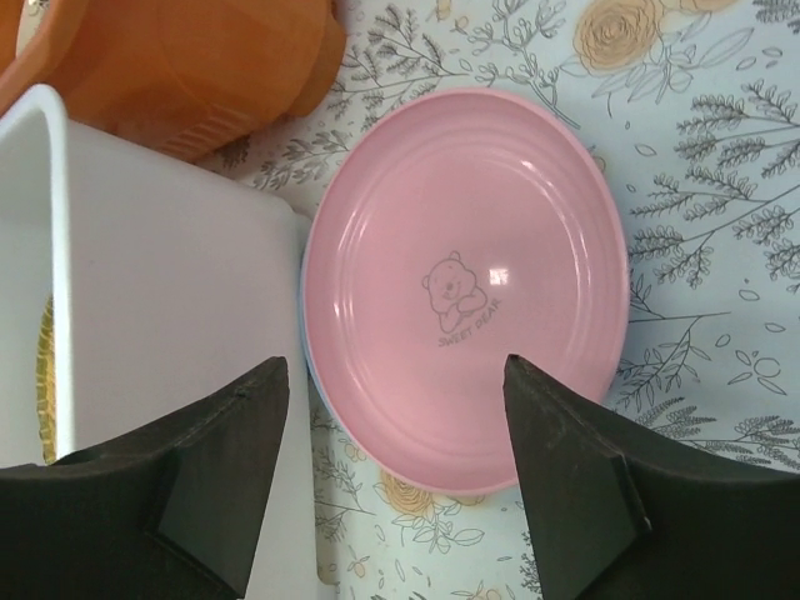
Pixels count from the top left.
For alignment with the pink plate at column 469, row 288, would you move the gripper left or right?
The pink plate at column 469, row 288? right.
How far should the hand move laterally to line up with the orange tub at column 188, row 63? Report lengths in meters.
0.116 meters left or so.
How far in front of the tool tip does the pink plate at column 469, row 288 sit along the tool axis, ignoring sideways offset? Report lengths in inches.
Something like 3.6 inches.
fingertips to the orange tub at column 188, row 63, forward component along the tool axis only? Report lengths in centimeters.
About 19.2 centimeters, forward only.
